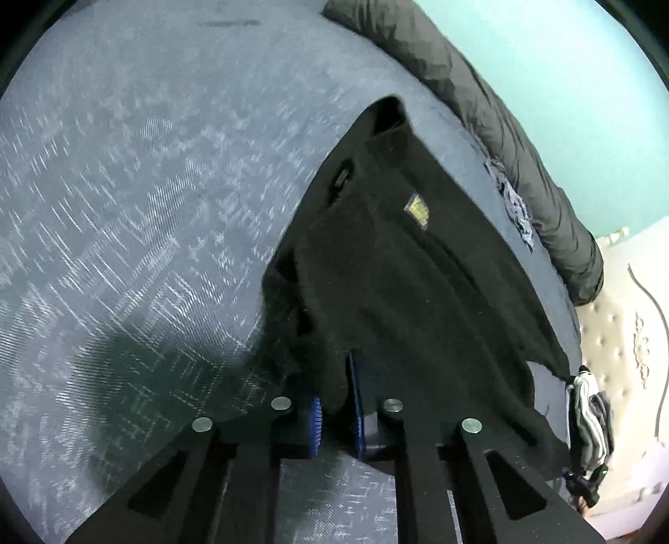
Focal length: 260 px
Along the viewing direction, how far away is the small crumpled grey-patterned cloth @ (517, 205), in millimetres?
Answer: 680 millimetres.
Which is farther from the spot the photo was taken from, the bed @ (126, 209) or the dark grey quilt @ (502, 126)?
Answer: The dark grey quilt.
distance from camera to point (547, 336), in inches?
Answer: 17.6 inches.
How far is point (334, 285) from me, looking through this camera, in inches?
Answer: 6.0 inches.
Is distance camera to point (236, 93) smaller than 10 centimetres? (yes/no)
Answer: No.
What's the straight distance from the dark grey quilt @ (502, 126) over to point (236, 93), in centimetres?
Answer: 91.1 centimetres.
